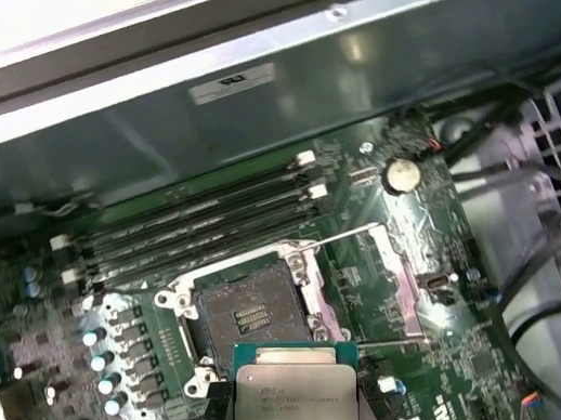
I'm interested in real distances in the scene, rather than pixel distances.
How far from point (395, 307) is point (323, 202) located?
0.078 m

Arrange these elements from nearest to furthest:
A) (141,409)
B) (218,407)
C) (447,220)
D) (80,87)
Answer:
(80,87) → (218,407) → (141,409) → (447,220)

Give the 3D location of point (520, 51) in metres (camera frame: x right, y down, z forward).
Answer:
(0.132, -0.087, 0.242)

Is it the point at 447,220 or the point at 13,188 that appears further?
the point at 447,220

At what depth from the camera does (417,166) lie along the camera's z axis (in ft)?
0.868

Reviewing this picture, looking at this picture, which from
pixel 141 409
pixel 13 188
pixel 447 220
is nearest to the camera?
pixel 13 188

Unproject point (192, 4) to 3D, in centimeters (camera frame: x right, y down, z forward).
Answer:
(-2.3, -5.3, 11.3)

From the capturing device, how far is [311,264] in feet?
0.825

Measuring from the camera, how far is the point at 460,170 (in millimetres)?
285

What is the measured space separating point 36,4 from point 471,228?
32.0cm

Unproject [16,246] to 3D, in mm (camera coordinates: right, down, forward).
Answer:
(-158, 22, 251)

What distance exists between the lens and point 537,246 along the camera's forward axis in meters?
0.279

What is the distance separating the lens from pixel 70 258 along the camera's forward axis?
23.7cm

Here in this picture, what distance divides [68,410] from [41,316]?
2.26 inches

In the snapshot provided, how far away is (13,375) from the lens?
0.793 ft

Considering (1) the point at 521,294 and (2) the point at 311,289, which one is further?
(1) the point at 521,294

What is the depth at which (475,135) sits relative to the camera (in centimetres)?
27.8

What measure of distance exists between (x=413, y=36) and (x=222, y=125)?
3.33 inches

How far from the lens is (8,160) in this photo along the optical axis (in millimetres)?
149

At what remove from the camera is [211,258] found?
0.835 ft

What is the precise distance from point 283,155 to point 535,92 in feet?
0.510

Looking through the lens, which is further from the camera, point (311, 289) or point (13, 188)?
point (311, 289)

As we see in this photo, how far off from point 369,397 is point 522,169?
0.705ft
